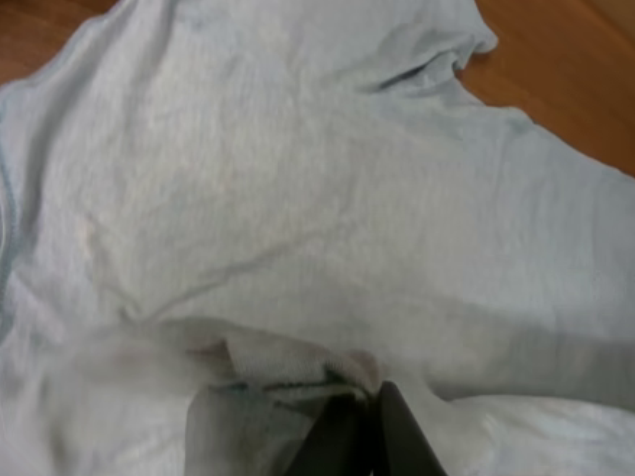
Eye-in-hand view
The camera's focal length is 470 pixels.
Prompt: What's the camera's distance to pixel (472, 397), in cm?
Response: 34.0

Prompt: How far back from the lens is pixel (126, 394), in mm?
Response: 240

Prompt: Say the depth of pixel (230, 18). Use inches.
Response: 11.2

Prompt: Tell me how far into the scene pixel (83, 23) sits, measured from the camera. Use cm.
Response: 25.0

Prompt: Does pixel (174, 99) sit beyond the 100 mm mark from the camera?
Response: Yes.

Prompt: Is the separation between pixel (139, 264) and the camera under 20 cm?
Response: No.

